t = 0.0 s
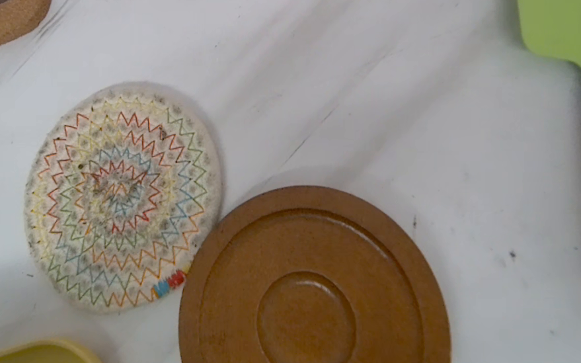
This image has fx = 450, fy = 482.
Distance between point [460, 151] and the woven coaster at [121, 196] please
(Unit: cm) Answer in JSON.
{"result_cm": 15.7}
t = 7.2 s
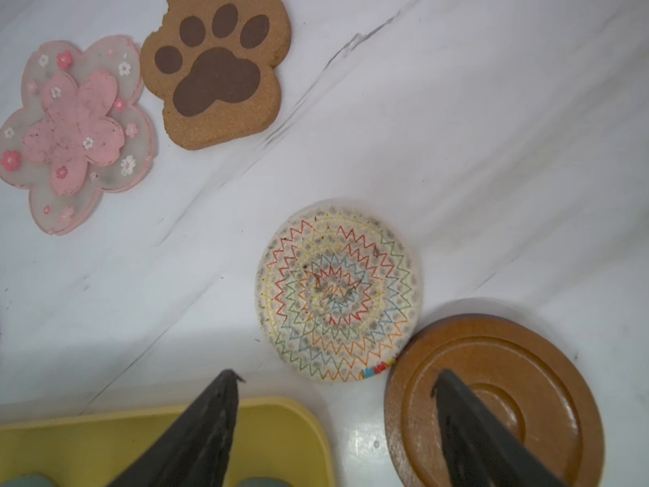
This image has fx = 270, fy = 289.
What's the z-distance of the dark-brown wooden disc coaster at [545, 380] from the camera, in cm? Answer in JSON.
{"result_cm": 14.3}
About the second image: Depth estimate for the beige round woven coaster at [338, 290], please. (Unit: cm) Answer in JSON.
{"result_cm": 17.1}
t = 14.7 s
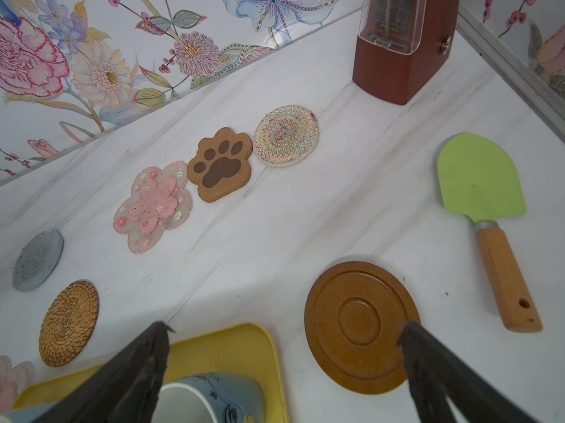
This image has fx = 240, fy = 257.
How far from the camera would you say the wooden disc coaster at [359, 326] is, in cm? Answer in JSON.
{"result_cm": 23.9}
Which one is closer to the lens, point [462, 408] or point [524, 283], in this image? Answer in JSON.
{"result": "point [462, 408]"}
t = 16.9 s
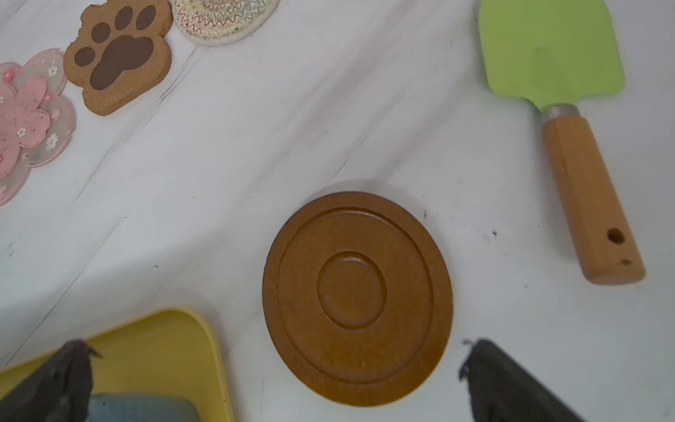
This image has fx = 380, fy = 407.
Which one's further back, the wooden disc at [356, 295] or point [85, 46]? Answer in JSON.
{"result": "point [85, 46]"}
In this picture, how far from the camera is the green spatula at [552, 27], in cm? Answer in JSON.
{"result_cm": 25.0}
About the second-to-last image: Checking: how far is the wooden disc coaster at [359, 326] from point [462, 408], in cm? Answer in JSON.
{"result_cm": 18.4}
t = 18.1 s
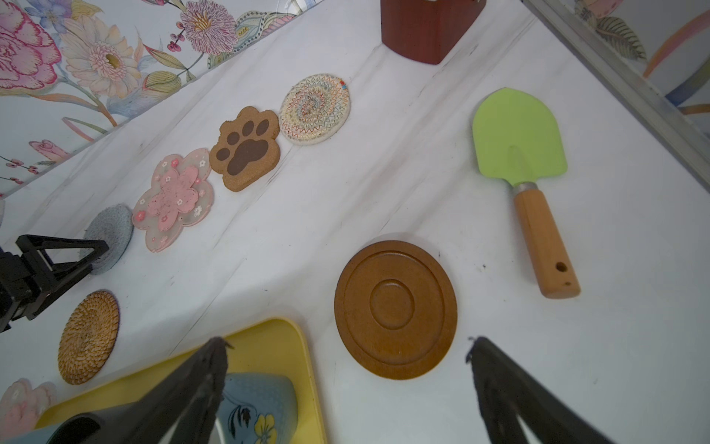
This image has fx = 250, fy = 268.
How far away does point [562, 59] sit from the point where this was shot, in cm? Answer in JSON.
{"result_cm": 25.3}
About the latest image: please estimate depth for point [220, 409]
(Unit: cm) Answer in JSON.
{"result_cm": 14.8}
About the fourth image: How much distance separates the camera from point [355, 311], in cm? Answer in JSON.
{"result_cm": 23.9}
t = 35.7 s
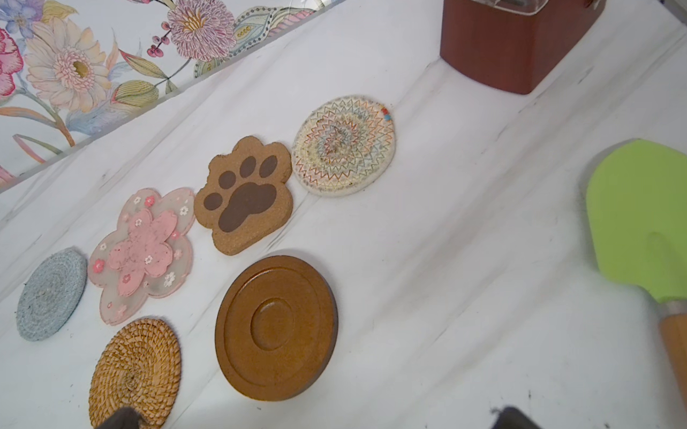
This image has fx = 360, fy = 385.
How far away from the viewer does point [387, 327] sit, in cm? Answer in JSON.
{"result_cm": 26.9}
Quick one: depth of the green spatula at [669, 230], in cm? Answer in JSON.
{"result_cm": 23.7}
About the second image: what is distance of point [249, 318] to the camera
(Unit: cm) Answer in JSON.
{"result_cm": 19.0}
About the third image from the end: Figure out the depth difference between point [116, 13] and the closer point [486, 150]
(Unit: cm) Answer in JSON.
{"result_cm": 6.4}
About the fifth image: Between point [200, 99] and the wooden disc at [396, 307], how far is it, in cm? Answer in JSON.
{"result_cm": 44.9}
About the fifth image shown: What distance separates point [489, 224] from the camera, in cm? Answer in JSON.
{"result_cm": 22.8}
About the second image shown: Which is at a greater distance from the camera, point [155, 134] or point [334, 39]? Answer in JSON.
{"result": "point [155, 134]"}
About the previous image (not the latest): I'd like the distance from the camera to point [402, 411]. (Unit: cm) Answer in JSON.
{"result_cm": 20.5}
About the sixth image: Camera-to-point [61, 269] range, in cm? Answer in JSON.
{"result_cm": 41.5}
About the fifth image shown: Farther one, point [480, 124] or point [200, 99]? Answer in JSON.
{"result": "point [200, 99]"}
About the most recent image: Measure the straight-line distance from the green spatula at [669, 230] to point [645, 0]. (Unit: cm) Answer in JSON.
{"result_cm": 18.8}
